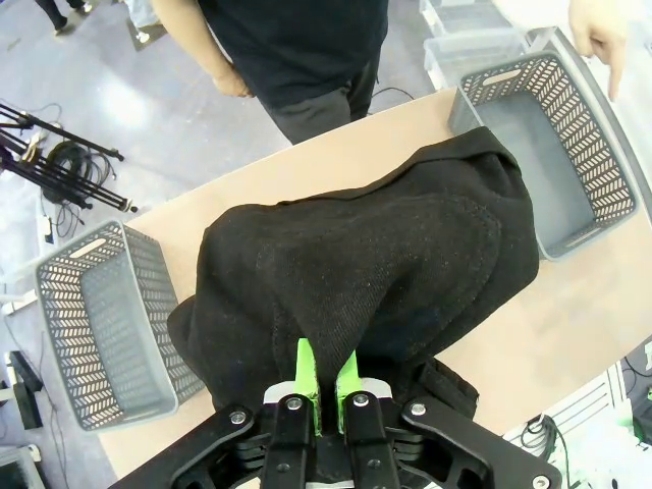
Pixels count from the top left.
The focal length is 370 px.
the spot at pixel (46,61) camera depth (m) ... 1.84
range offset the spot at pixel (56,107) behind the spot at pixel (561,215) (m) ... 1.19
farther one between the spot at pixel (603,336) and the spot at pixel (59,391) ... spot at pixel (59,391)
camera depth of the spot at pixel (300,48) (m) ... 0.55
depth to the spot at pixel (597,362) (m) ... 0.52
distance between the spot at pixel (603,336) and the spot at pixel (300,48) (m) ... 0.74
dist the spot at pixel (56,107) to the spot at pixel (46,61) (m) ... 0.56
